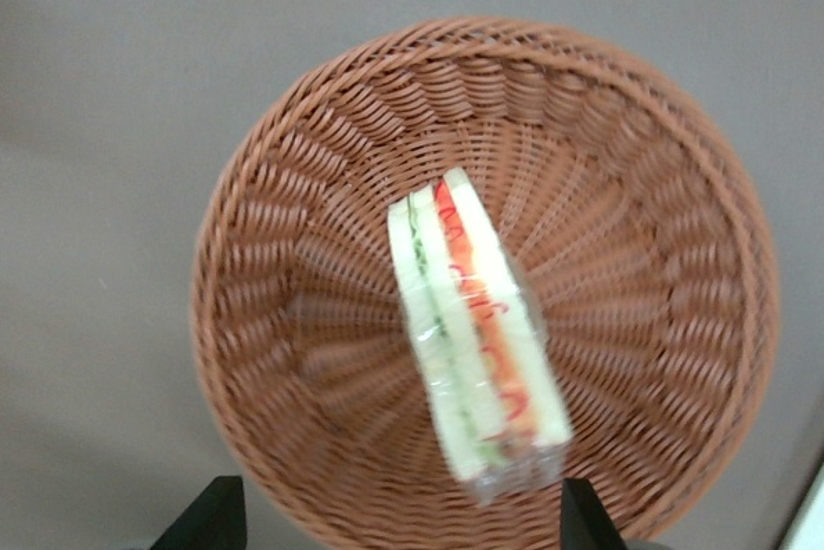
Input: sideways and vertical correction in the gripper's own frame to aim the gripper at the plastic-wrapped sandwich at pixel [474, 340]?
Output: 2.4 cm right / 3.2 cm up
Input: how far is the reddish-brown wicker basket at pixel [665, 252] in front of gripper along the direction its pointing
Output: 14.1 cm
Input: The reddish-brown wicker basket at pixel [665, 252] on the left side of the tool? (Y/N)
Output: N
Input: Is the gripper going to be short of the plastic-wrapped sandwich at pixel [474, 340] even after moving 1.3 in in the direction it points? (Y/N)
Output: Y
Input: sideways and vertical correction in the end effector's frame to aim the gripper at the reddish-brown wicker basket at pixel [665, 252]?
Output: 13.2 cm right / 6.4 cm up
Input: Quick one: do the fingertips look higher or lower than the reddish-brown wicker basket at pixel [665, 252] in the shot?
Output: lower
